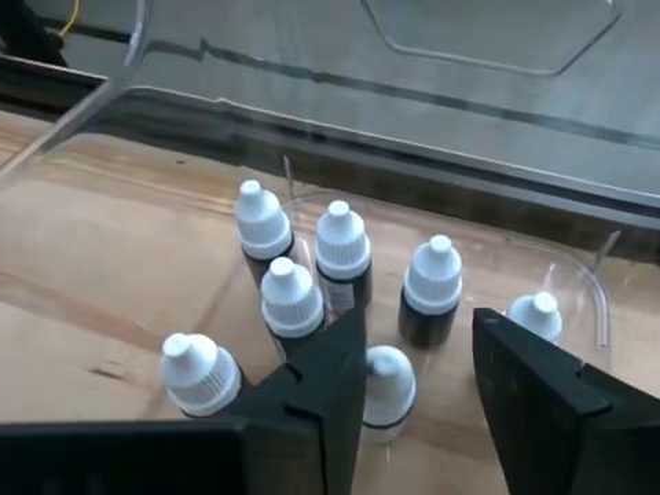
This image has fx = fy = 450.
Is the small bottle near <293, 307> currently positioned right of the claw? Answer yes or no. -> No
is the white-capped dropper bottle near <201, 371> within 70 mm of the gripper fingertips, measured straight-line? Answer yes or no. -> Yes
